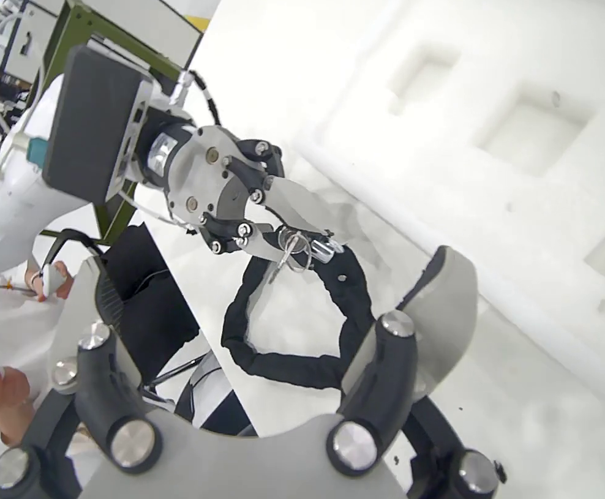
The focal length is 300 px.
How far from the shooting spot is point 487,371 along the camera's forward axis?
0.732 feet

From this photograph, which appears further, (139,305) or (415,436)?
(139,305)

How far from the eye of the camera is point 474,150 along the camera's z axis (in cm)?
21.3

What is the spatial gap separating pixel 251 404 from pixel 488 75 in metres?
0.381

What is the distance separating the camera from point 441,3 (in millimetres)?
231

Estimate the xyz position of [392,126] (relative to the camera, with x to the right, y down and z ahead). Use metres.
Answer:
(0.072, -0.100, 0.247)

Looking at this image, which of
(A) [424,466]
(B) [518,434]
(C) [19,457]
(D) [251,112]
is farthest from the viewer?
(D) [251,112]

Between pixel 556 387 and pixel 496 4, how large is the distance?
263 millimetres

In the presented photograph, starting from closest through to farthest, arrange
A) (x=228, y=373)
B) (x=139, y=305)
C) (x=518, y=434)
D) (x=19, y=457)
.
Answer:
(x=19, y=457) → (x=518, y=434) → (x=228, y=373) → (x=139, y=305)

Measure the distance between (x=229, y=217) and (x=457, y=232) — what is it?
159 millimetres

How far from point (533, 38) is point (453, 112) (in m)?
0.064

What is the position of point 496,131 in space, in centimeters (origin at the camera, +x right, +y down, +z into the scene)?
(13.4, -8.2, 21.6)

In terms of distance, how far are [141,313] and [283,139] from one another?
50.6 centimetres

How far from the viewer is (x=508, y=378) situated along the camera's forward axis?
0.708ft

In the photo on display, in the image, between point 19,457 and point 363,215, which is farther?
point 363,215

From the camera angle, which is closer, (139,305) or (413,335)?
(413,335)

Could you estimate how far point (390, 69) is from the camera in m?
0.254

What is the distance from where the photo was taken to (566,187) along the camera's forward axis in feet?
0.606

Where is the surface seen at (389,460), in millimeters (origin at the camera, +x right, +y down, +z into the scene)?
(72, 176, 251)

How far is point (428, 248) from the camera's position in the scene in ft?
0.722

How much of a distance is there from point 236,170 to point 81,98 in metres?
0.091

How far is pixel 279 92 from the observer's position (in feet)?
1.214

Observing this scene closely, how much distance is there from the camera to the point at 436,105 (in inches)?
9.05
